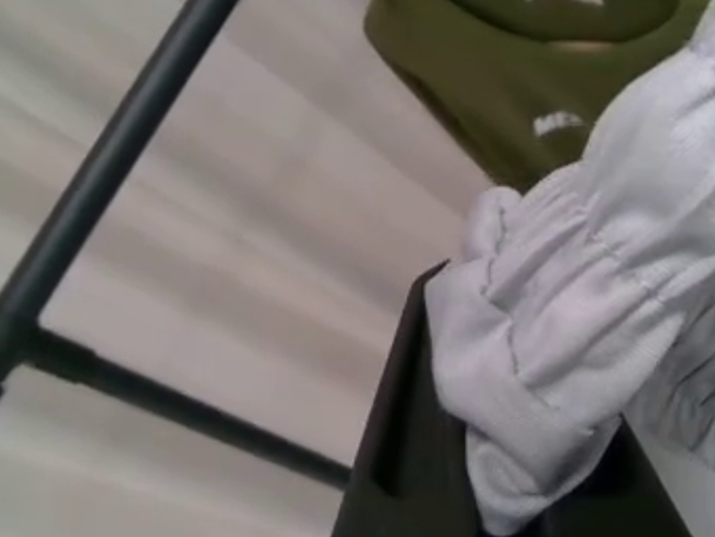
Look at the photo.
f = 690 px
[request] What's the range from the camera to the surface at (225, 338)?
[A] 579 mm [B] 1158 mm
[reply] [B]
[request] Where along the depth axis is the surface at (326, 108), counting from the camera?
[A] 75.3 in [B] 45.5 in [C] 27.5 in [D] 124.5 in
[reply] [B]
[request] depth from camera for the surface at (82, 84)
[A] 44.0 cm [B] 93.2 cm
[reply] [B]
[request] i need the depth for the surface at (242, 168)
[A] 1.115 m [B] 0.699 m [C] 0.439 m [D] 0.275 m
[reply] [A]
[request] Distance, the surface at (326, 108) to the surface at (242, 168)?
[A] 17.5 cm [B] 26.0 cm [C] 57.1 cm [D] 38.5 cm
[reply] [A]
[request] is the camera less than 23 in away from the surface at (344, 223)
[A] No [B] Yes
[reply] [A]
